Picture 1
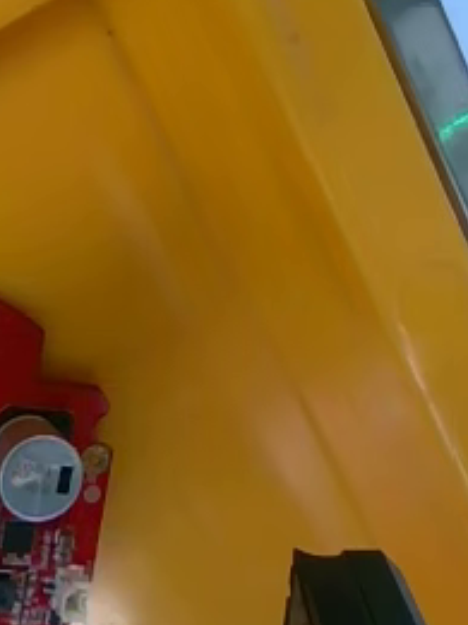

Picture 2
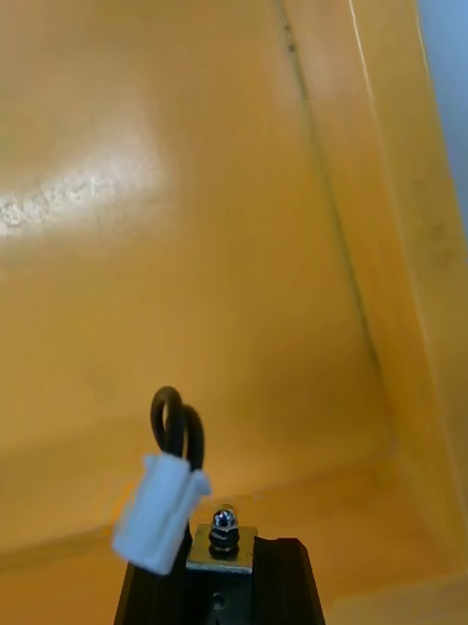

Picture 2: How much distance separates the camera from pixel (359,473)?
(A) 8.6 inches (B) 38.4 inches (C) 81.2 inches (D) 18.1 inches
A
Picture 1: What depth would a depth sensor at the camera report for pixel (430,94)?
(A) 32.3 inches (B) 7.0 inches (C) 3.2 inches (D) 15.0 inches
B
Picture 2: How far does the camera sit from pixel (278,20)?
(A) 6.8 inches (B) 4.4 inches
A
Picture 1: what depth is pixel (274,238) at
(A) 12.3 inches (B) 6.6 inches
B
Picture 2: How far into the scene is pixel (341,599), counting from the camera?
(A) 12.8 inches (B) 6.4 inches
B
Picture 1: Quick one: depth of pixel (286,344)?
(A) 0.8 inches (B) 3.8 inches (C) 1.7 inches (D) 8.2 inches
D
